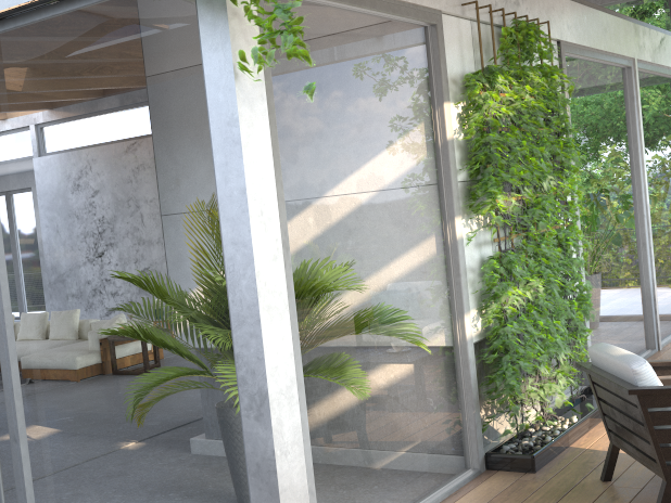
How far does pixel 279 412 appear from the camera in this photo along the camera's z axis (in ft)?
12.9

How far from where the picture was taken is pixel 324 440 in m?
4.31

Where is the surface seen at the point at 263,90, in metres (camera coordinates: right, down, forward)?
(-0.30, -0.67, 3.98)

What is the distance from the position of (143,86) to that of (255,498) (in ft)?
6.05

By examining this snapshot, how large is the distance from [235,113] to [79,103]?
0.99 m

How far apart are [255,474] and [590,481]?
7.09ft

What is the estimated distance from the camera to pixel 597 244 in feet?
25.6

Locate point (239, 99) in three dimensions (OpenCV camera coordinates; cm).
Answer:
(-39, -61, 384)

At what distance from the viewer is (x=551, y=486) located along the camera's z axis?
5.25 meters

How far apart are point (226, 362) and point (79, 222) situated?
1041 mm

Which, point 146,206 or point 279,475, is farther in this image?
point 146,206

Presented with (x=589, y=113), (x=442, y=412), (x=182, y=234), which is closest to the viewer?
(x=182, y=234)

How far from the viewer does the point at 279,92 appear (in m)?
4.18

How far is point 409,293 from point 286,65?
4.81 ft

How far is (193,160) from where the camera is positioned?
4.09 m

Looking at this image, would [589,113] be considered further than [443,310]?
Yes

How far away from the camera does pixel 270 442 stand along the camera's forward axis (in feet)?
12.8

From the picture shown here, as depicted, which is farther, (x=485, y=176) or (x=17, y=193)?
(x=485, y=176)

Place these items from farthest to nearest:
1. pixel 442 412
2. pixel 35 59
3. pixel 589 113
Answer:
pixel 589 113 → pixel 442 412 → pixel 35 59

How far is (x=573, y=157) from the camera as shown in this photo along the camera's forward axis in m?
6.60

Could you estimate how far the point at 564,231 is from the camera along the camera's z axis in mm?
6570

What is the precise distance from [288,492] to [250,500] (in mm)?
234

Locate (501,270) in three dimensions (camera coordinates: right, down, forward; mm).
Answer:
(946, 110, 5608)
